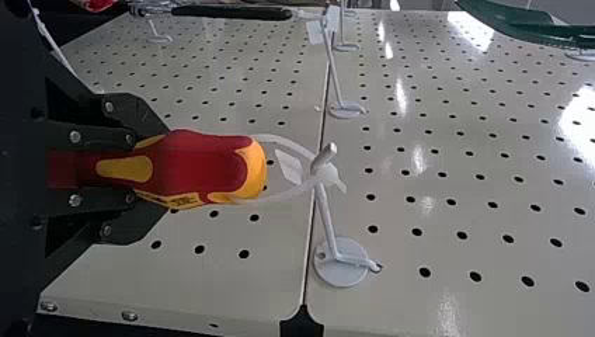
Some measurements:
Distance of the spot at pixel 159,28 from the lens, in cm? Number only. 50.7
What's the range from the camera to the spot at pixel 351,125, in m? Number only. 0.293
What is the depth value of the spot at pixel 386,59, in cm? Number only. 40.8
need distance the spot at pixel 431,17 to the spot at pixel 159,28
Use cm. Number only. 48.0
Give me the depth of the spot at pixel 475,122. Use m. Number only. 0.294
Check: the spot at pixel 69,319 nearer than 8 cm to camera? no
